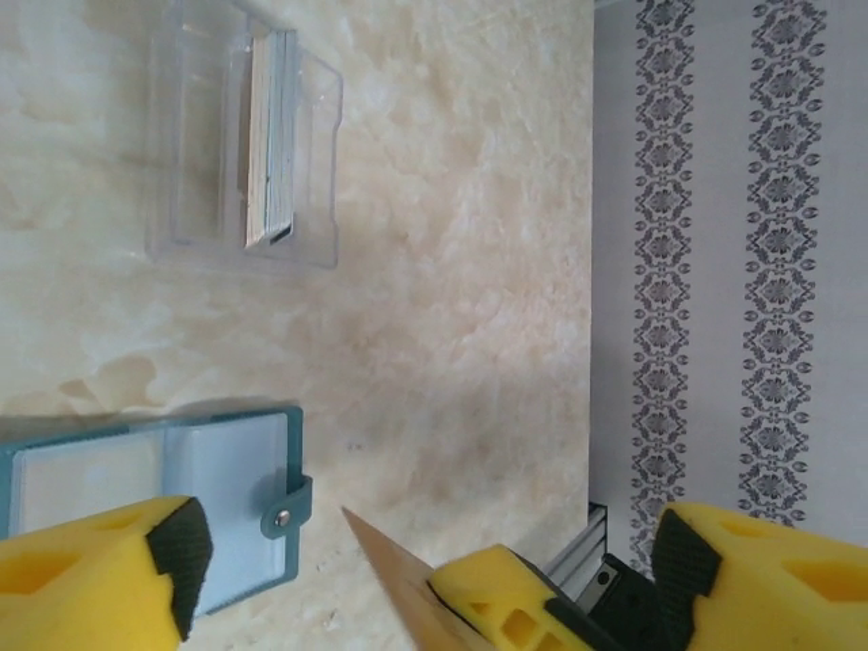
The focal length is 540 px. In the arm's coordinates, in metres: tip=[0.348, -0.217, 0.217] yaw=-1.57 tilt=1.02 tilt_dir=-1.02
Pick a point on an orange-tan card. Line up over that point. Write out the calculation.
Orange-tan card: at (400, 587)
Going straight down, the gripper lands at: (23, 415)
Offset right in the picture ≈ 0.059 m
Offset up in the picture ≈ -0.049 m
Picture right, in the arm's axes = (cos(yaw), sin(yaw)) = (cos(-1.57), sin(-1.57)) = (0.001, -1.000)
Picture up, in the arm's axes = (-sin(yaw), cos(yaw)) = (1.000, 0.001)
Move = offset right * picture right + offset up * picture up = 0.059 * (0.001, -1.000) + (-0.049) * (1.000, 0.001) = (-0.049, -0.059) m
Target = tip + move = (0.348, -0.217) + (-0.049, -0.059) = (0.299, -0.276) m
Length of the move = sqrt((-0.049)^2 + (-0.059)^2) = 0.077 m
Lined up already (within 0.02 m)? 0.077 >= 0.02, so no
